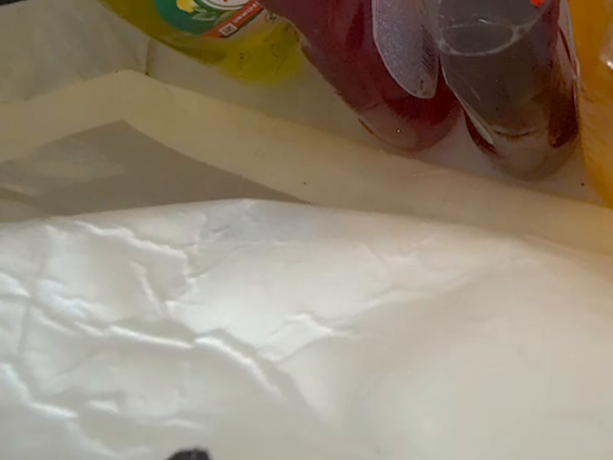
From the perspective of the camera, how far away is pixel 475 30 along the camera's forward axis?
17.5 centimetres

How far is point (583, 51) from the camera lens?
14.5 centimetres

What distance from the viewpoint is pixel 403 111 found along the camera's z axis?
267 mm

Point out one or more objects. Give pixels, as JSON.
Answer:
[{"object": "shopping bag", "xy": [318, 354]}]

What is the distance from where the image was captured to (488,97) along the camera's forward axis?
203 millimetres

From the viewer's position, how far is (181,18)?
0.869ft

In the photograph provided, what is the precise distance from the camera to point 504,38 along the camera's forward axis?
6.87 inches

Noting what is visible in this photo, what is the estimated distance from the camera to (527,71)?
188 mm

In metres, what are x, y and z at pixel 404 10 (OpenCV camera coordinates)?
(0.033, -0.071, 0.217)

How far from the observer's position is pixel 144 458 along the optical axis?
0.486 feet
